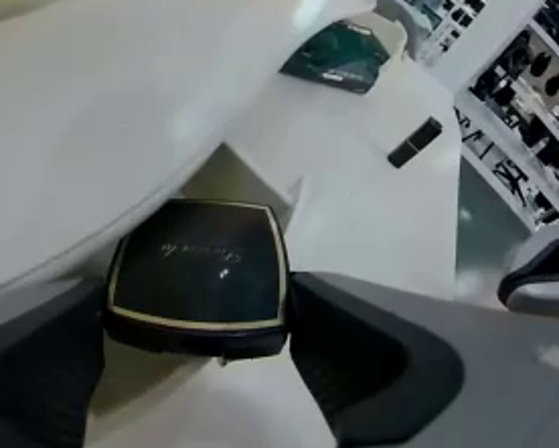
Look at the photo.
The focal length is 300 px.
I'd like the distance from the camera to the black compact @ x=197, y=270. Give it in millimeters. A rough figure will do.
96mm
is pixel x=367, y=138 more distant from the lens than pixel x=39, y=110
Yes
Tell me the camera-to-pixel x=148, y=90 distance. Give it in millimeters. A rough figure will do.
132mm
